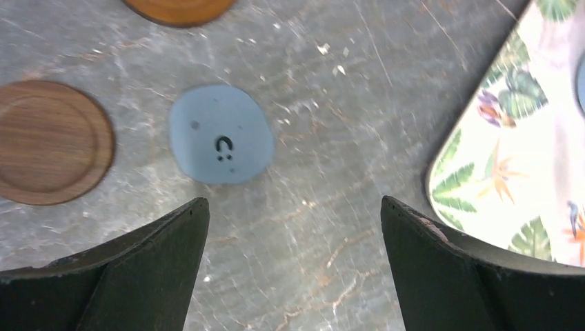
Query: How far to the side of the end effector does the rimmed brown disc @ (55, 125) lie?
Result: Roughly 6.8 inches to the left.
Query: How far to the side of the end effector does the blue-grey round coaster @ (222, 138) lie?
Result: Roughly 2.4 inches to the left.
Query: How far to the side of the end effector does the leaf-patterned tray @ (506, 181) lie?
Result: Roughly 9.3 inches to the right.
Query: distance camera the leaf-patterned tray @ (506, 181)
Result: I'd estimate 12.9 inches.
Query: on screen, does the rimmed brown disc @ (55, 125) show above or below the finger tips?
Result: In the picture, the rimmed brown disc @ (55, 125) is above the finger tips.
